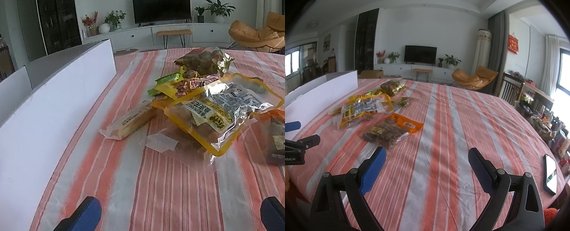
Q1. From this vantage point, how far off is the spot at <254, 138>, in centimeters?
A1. 21

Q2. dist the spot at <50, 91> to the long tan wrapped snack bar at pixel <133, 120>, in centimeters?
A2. 13

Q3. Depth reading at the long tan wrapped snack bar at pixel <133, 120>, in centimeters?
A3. 27

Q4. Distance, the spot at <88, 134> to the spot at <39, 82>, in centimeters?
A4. 36

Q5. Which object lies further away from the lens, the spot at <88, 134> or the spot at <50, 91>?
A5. spot at <88, 134>

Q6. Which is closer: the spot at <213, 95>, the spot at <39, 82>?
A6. spot at <213, 95>

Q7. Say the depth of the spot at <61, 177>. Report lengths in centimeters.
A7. 22

